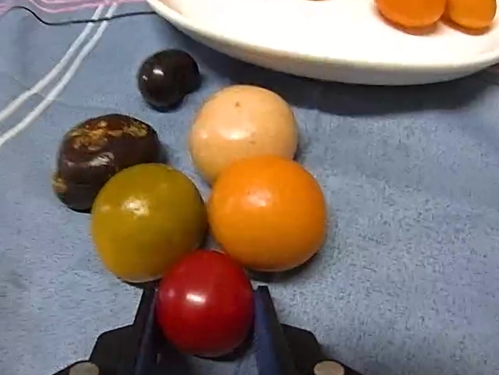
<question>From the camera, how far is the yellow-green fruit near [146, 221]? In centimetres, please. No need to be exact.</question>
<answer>approximately 12 cm</answer>
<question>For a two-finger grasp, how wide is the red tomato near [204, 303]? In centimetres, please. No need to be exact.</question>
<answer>approximately 3 cm</answer>
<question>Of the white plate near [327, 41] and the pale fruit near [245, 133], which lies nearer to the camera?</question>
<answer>the pale fruit</answer>
